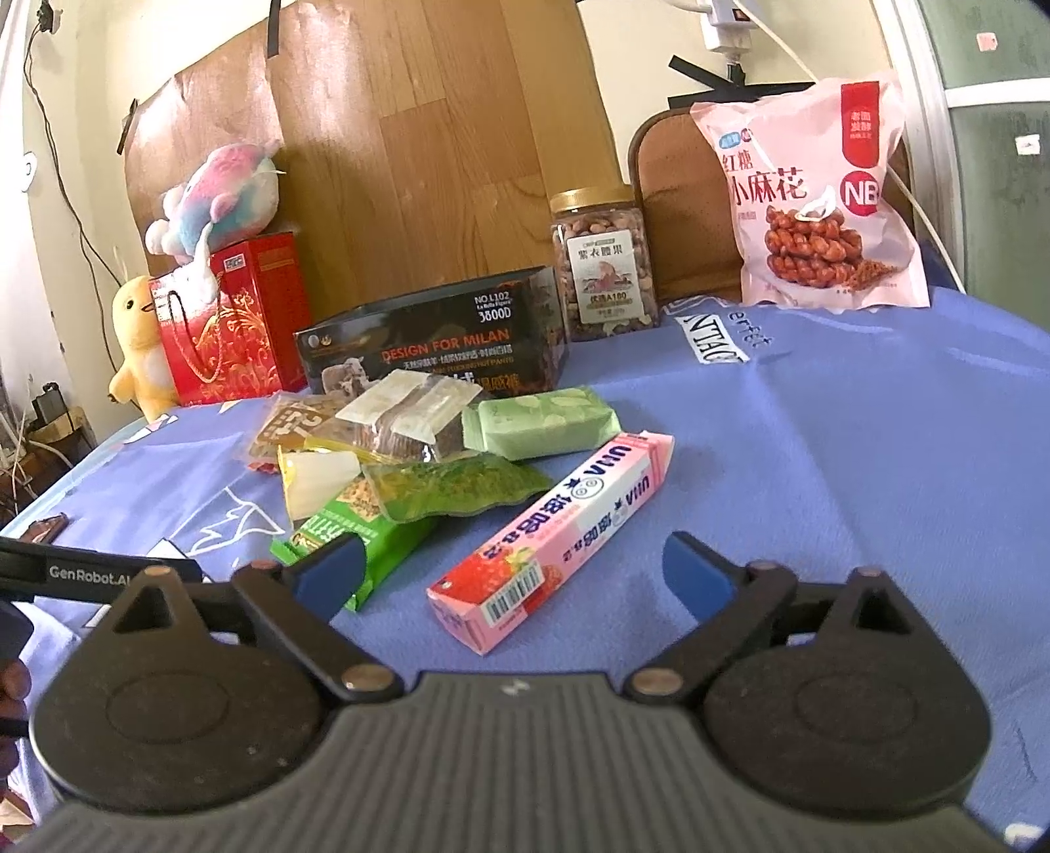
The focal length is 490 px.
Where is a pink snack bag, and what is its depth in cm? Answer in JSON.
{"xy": [804, 158], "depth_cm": 35.1}
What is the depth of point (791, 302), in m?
0.439
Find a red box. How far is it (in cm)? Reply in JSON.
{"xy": [235, 348], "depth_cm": 53.1}
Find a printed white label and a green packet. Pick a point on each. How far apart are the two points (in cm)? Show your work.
Printed white label: at (603, 258), depth ≈ 45.4 cm
Green packet: at (566, 418), depth ≈ 25.6 cm
Gap across the image ≈ 16.7 cm
Depth gap = 45.4 - 25.6 = 19.8 cm
Distance = √(gap across the image² + depth gap²) = √(16.7² + 19.8²) = 25.9 cm
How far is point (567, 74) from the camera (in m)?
0.458
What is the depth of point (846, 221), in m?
0.343
